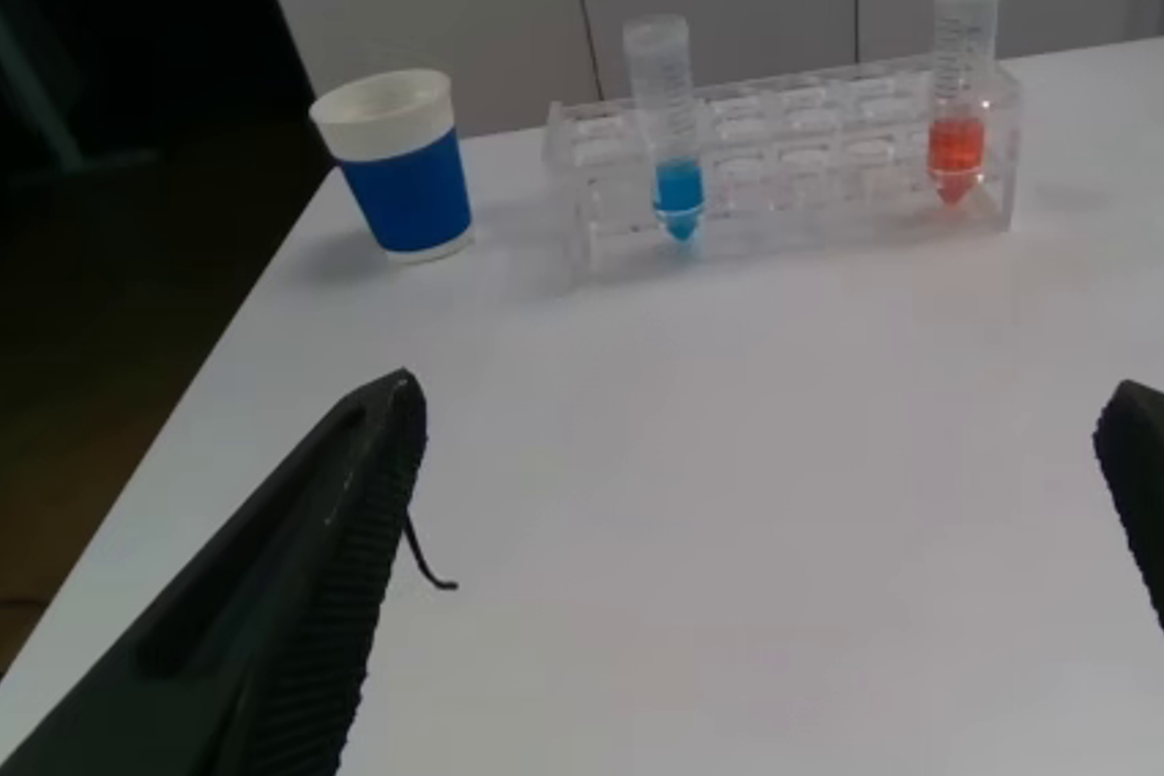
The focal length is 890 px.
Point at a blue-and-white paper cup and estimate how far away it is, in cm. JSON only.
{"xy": [386, 124], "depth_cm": 46.6}
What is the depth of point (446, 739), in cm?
28.3
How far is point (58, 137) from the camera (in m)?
2.943
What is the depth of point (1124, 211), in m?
0.463
